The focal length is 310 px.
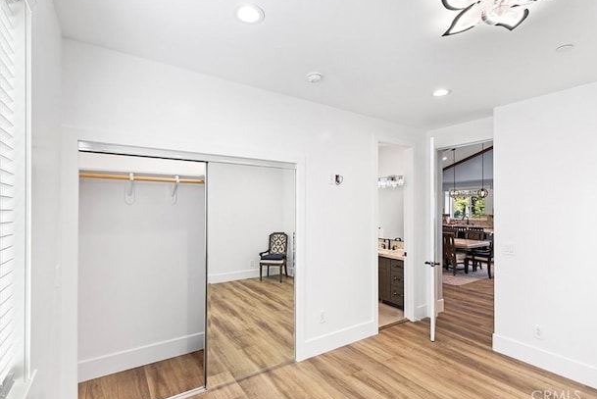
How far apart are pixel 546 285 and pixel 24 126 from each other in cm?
382

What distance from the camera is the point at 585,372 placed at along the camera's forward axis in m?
2.57

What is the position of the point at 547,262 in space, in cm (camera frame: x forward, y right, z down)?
(282, 227, 57)

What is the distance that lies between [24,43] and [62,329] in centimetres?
163

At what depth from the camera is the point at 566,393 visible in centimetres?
244

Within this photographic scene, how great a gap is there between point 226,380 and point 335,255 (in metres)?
1.48

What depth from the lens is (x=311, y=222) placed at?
300 cm

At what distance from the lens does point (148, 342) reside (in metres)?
2.73

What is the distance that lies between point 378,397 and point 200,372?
4.85ft

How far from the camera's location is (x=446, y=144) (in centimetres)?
395

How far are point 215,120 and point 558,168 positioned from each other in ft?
9.93

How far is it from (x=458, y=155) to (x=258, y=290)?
10.1m

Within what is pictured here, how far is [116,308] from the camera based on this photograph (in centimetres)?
257

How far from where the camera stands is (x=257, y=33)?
6.02 feet

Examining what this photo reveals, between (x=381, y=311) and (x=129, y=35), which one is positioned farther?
(x=381, y=311)

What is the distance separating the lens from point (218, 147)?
2.46 meters

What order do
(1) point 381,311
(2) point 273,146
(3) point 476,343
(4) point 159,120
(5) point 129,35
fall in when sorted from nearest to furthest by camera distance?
(5) point 129,35 < (4) point 159,120 < (2) point 273,146 < (3) point 476,343 < (1) point 381,311

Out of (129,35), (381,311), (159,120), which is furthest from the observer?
(381,311)

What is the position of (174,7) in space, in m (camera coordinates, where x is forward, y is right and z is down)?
(1.60, -0.65, -1.01)

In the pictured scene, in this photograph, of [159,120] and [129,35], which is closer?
[129,35]

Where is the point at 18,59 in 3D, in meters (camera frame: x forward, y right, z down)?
(1.05, -0.97, -0.48)

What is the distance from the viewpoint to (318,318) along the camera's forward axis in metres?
3.04

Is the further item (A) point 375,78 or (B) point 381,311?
(B) point 381,311
